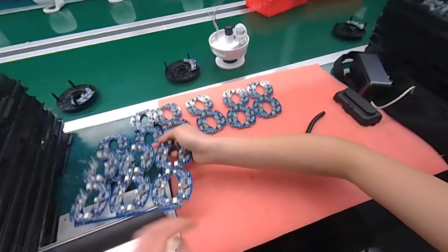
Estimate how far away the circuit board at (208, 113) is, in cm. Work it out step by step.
Edges: (194, 96), (218, 131)
Physical size ≈ 10.5 cm
Size in the image = √((218 - 194)² + (131 - 96)²) = 42 px
Focal length ≈ 200 px
Distance from the camera = focal length × physical size / size in the image = 200 × 10.5 / 42 = 50.0 cm
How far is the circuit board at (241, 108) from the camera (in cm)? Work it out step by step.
Edges: (234, 88), (244, 128)
Physical size ≈ 10.2 cm
Size in the image = √((244 - 234)² + (128 - 88)²) = 41 px
Distance from the camera = focal length × physical size / size in the image = 200 × 10.2 / 41 = 49.8 cm
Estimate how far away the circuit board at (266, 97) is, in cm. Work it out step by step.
Edges: (257, 81), (270, 117)
Physical size ≈ 10.0 cm
Size in the image = √((270 - 257)² + (117 - 81)²) = 38 px
Distance from the camera = focal length × physical size / size in the image = 200 × 10.0 / 38 = 52.6 cm
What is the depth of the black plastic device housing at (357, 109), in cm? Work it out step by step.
Edges: (339, 91), (376, 123)
Physical size ≈ 11.7 cm
Size in the image = √((376 - 339)² + (123 - 91)²) = 49 px
Distance from the camera = focal length × physical size / size in the image = 200 × 11.7 / 49 = 47.8 cm
